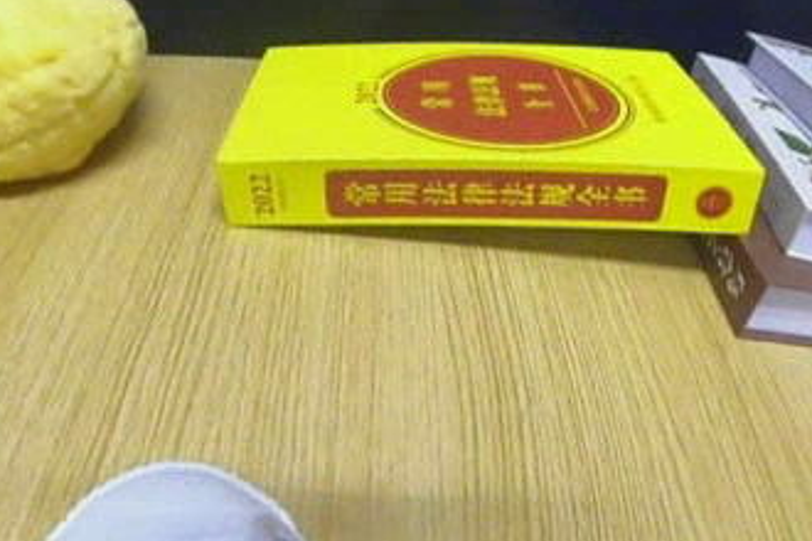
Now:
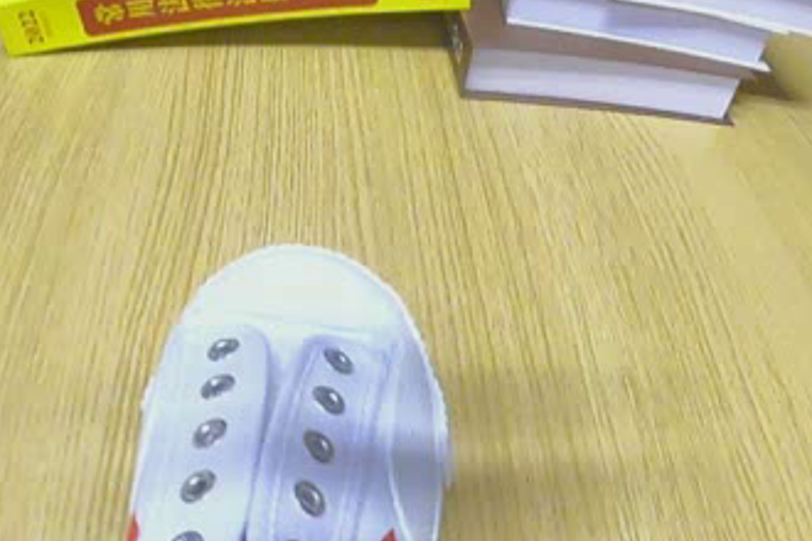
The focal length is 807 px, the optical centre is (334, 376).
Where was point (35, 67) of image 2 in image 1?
[265, 246]
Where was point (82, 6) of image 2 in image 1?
[331, 179]
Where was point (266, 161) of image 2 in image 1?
[572, 414]
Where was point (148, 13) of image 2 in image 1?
[409, 200]
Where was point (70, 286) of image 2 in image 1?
out of view
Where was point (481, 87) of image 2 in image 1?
[756, 326]
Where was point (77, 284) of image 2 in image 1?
out of view
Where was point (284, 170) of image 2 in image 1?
[597, 425]
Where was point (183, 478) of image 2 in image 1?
out of view
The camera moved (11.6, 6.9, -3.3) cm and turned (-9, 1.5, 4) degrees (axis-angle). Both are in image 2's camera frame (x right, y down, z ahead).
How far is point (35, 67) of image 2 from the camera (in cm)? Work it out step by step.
Same point in image 1: (265, 246)
Lens distortion: too large to triangulate
Estimated depth ≈ 39.5 cm
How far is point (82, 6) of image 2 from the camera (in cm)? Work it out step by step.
Same point in image 1: (331, 179)
Lens distortion: too large to triangulate
Estimated depth ≈ 37.5 cm
